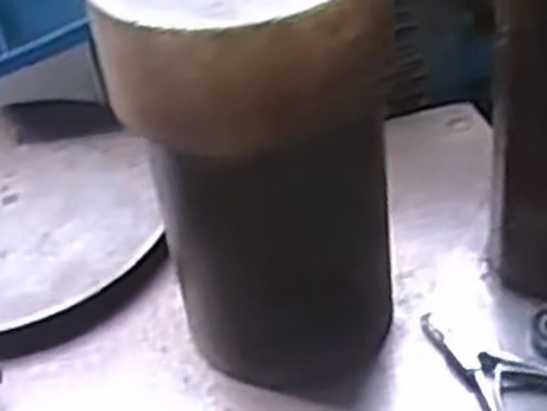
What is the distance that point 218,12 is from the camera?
1.409 feet

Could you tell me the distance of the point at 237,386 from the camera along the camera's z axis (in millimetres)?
600

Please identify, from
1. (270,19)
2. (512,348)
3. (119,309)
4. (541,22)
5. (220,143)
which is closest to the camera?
(270,19)

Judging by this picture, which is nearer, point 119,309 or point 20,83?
point 119,309

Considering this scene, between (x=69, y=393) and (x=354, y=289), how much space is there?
7.59 inches

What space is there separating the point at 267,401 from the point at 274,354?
0.104 feet

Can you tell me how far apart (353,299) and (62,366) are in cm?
19.9

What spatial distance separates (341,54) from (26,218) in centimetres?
35.1

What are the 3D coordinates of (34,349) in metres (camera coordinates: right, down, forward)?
(-0.153, 0.093, 0.635)

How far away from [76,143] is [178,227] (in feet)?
0.868

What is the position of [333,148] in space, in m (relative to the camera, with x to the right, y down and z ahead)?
(0.029, -0.028, 0.486)

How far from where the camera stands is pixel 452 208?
27.77 inches

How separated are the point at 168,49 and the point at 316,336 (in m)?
0.191

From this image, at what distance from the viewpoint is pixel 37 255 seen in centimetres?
68.3

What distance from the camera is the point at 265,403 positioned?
0.590 meters

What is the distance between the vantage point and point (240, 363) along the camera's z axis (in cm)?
59.6

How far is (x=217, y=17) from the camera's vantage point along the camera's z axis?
0.426 meters

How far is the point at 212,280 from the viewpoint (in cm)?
57.1

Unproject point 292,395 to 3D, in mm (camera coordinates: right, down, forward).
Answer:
(11, 113, 590)

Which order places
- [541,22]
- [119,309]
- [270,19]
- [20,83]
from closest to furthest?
[270,19] < [541,22] < [119,309] < [20,83]

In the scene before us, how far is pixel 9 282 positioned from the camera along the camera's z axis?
26.09 inches

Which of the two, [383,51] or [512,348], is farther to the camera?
[512,348]

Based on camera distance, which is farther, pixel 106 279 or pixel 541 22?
pixel 106 279
